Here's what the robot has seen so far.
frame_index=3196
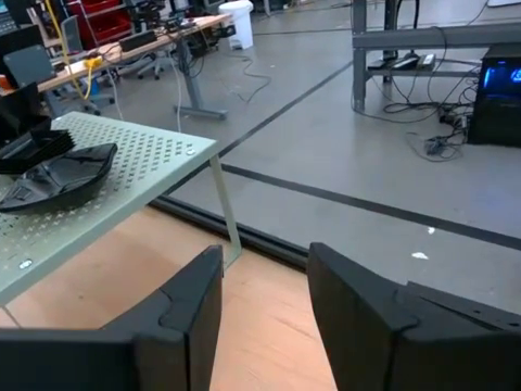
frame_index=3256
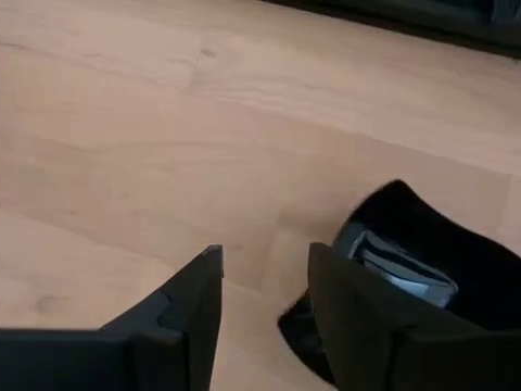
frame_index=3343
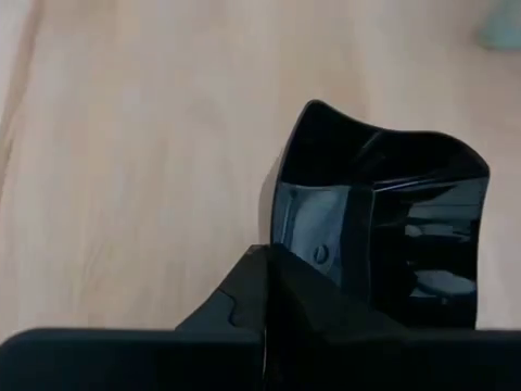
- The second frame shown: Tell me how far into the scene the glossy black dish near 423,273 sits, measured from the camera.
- 0.18 metres.
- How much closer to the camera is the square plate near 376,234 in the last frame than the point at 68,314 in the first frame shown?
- 0.25 metres.
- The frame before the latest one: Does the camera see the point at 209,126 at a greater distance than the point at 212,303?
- Yes.
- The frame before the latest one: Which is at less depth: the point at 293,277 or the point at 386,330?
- The point at 386,330.
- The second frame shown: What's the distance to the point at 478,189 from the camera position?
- 0.20 metres.
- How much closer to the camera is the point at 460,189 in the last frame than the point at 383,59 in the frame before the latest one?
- 0.06 metres.
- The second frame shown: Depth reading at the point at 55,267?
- 0.19 metres.
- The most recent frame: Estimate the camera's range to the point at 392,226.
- 0.14 metres.
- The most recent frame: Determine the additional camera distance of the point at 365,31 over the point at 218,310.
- 0.15 metres.
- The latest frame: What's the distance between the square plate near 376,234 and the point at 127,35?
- 0.18 metres.
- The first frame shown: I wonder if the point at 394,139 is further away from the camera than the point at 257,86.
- No.
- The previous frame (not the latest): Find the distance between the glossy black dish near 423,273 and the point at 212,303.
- 0.13 metres.
